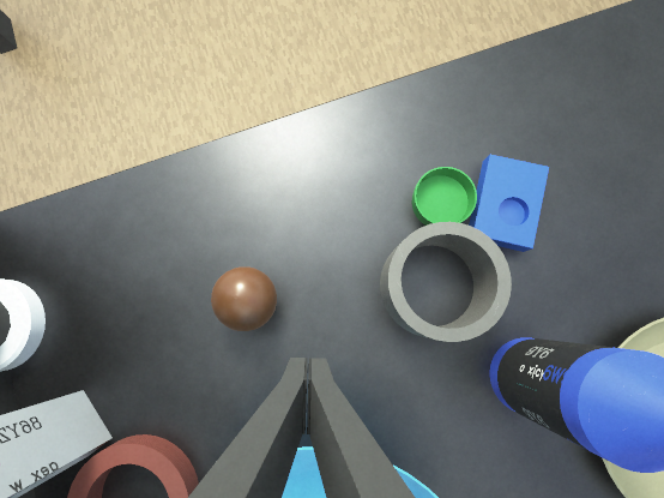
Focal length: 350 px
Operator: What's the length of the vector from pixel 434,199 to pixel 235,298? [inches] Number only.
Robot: 8.1
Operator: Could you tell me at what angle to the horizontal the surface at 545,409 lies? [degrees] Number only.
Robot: 90
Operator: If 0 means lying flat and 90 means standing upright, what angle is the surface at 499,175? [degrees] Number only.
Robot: 0
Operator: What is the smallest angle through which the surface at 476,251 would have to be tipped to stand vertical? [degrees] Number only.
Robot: 1
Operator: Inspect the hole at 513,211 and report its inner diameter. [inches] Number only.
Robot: 1.0
